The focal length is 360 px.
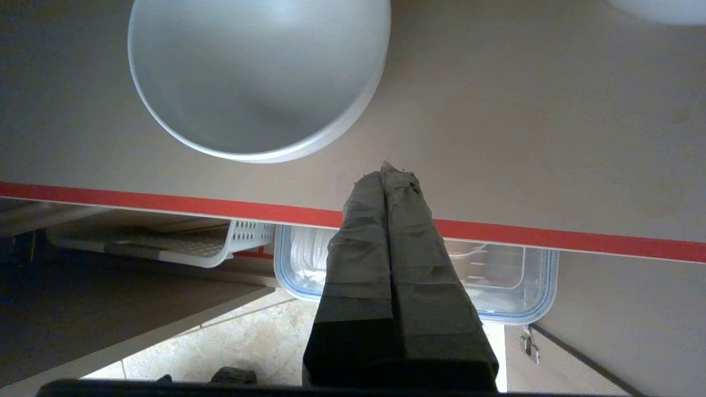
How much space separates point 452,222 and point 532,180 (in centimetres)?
5.0

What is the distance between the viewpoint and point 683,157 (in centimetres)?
18.3

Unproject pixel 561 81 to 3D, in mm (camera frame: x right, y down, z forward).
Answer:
(116, -67, 197)

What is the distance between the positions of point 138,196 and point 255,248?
0.432 m

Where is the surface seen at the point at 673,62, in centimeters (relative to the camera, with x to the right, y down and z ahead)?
(17.3, -7.5, 18.9)

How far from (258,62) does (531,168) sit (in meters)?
0.164

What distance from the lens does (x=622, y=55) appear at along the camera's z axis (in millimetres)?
194

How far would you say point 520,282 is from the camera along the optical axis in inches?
14.38

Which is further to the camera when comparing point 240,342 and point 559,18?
point 240,342

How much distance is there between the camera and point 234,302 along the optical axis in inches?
18.62

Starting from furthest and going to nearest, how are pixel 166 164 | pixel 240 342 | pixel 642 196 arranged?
pixel 240 342, pixel 166 164, pixel 642 196

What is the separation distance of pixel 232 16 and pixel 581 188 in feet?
0.684

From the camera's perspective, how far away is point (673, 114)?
7.34 inches

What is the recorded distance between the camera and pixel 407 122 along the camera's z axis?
205 mm

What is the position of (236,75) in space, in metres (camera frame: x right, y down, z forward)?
(-0.065, -0.068, 0.194)

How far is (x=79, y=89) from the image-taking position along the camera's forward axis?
0.742 ft

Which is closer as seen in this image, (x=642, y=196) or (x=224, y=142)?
(x=224, y=142)

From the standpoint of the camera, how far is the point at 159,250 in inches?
17.77

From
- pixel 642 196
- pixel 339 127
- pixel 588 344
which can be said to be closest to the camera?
pixel 339 127

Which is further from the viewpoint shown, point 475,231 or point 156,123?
point 156,123

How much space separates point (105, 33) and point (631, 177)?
326mm

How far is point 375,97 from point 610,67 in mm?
131

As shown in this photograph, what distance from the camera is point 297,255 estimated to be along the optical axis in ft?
1.330
